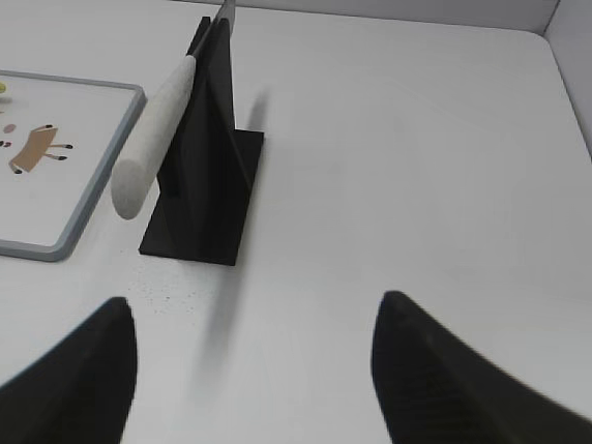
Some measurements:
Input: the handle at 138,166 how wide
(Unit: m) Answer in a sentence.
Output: Measured across, the handle at 138,166 comes to 0.02 m.
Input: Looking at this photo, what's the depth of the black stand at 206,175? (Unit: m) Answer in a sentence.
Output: Seen from the camera, the black stand at 206,175 lies at a depth of 0.38 m.
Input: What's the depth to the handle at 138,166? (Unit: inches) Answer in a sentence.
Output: The camera sees the handle at 138,166 at a depth of 10 in.
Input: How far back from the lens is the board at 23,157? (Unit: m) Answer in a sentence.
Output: Looking through the camera, the board at 23,157 is about 0.47 m away.
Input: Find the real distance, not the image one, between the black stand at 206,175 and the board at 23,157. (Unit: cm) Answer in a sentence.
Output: The Euclidean distance from the black stand at 206,175 to the board at 23,157 measures 20 cm.
